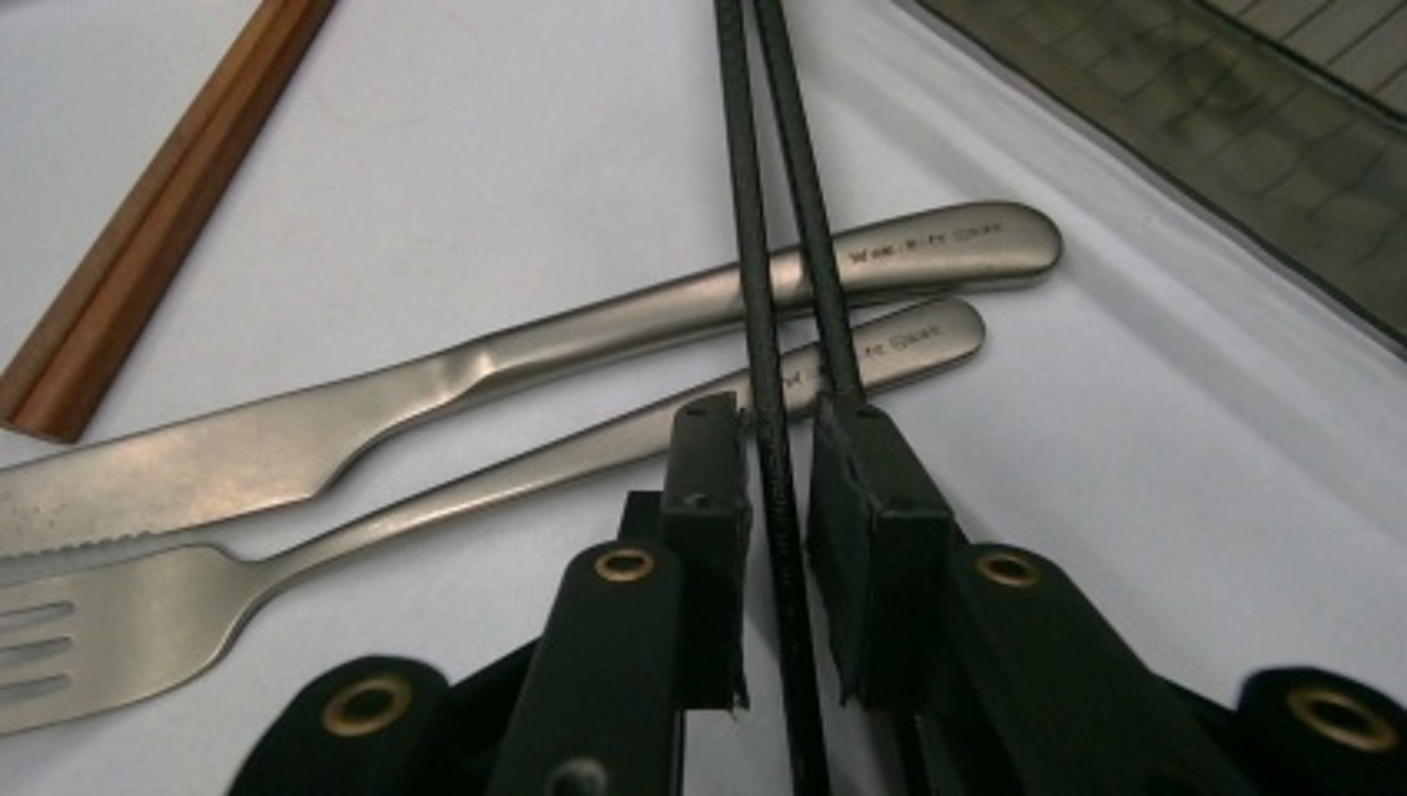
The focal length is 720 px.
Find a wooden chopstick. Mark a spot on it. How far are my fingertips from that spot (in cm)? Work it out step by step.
Where the fingertips would meet: at (759, 453), depth ~ 11.2 cm
Wooden chopstick: at (71, 356), depth ~ 12.9 cm
Forward = object depth - fingertip depth = 12.9 - 11.2 = 1.7 cm
Right of the fingertips ~ -12.3 cm
Down from the fingertips ~ -1.6 cm
Distance = sqrt(forward**2 + right**2 + down**2) = sqrt(1.7**2 + (-12.3)**2 + (-1.6)**2) = 12.5 cm
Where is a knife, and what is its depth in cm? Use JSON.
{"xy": [230, 462], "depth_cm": 12.1}
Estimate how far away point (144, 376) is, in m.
0.14
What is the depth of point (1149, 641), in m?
0.10
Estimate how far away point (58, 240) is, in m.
0.15
